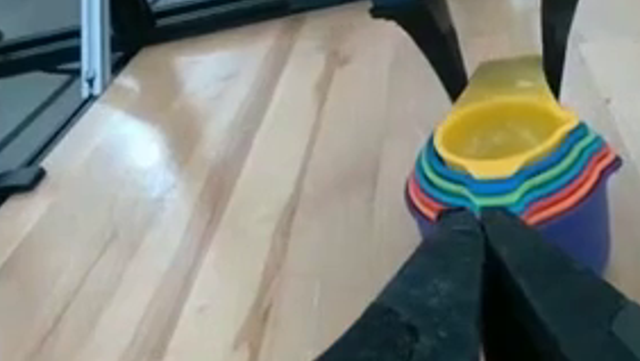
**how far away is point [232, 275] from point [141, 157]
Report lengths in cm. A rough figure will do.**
about 19 centimetres

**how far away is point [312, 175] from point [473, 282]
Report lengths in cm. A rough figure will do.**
about 38 centimetres

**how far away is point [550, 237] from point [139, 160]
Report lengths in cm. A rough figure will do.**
about 36 centimetres

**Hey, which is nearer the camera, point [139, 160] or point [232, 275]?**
point [232, 275]

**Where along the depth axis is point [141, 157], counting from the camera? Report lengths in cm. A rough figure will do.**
about 56 centimetres

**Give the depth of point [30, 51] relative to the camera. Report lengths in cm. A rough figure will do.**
about 84 centimetres

